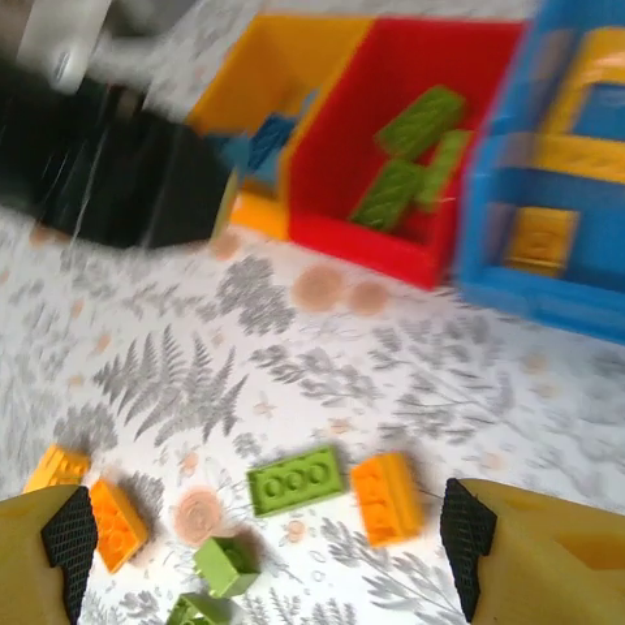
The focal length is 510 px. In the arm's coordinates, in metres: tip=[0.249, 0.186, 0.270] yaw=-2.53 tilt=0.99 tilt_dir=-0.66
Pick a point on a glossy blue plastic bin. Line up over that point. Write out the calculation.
Glossy blue plastic bin: at (617, 227)
Going straight down, the gripper lands at: (443, 555)
Error right in the picture ≈ 0.144 m
Error up in the picture ≈ 0.185 m
Picture right, in the arm's axes = (cos(yaw), sin(yaw)) = (cos(-2.53), sin(-2.53)) = (-0.819, -0.574)
Picture up, in the arm's axes = (-sin(yaw), cos(yaw)) = (0.574, -0.819)
Move = error right × picture right + error up × picture up = 0.144 × (-0.819, -0.574) + 0.185 × (0.574, -0.819) = (-0.012, -0.234) m
Goal = tip + move = (0.249, 0.186) + (-0.012, -0.234) = (0.237, -0.048) m
Length of the move = √((-0.012)² + (-0.234)²) = 0.234 m
Lined up before moving (within 0.02 m)? 0.234 ≥ 0.02, so no
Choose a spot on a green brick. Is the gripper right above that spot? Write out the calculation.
Green brick: at (435, 111)
Going straight down, the gripper lands at: (443, 555)
Error right in the picture ≈ 0.055 m
Error up in the picture ≈ 0.310 m
Picture right, in the arm's axes = (cos(yaw), sin(yaw)) = (cos(-2.53), sin(-2.53)) = (-0.819, -0.574)
Picture up, in the arm's axes = (-sin(yaw), cos(yaw)) = (0.574, -0.819)
Move = error right × picture right + error up × picture up = 0.055 × (-0.819, -0.574) + 0.310 × (0.574, -0.819) = (0.133, -0.285) m
Goal = tip + move = (0.249, 0.186) + (0.133, -0.285) = (0.382, -0.099) m
Length of the move = √(0.133² + (-0.285)²) = 0.315 m
Lined up (within 0.02 m)? 0.315 ≥ 0.02, so no
